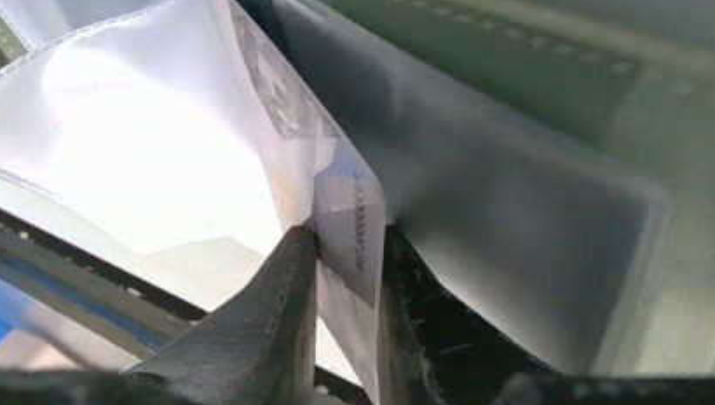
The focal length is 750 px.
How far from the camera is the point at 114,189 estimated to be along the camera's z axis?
6.23 inches

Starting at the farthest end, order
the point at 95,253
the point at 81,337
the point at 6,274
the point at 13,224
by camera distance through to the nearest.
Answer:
the point at 81,337
the point at 6,274
the point at 13,224
the point at 95,253

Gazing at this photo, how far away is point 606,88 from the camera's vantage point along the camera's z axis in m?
0.099

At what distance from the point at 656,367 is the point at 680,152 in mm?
50

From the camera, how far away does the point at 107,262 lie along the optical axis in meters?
0.339

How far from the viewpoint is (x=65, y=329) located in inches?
21.40

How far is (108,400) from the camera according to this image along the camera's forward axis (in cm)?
3.4

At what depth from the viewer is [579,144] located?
106mm

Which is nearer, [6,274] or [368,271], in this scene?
[368,271]

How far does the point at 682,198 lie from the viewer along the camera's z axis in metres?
0.106

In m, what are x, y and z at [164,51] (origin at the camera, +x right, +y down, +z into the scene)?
(-0.033, -0.026, 0.128)

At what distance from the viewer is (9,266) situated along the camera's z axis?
450 millimetres

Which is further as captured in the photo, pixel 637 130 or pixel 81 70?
pixel 81 70

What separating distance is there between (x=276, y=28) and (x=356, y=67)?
0.62 inches

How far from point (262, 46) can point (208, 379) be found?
5.7 centimetres

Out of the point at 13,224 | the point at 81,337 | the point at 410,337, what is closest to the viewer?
the point at 410,337

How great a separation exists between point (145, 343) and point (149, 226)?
25.6 cm

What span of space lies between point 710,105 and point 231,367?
0.216 ft

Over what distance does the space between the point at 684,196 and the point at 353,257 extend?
0.053 meters

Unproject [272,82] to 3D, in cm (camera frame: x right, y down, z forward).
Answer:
(-1.4, -1.9, 11.9)

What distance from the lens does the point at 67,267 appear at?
38.2 cm

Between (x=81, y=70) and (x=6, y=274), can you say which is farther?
(x=6, y=274)

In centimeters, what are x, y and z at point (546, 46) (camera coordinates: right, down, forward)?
(2.5, -2.1, 9.9)
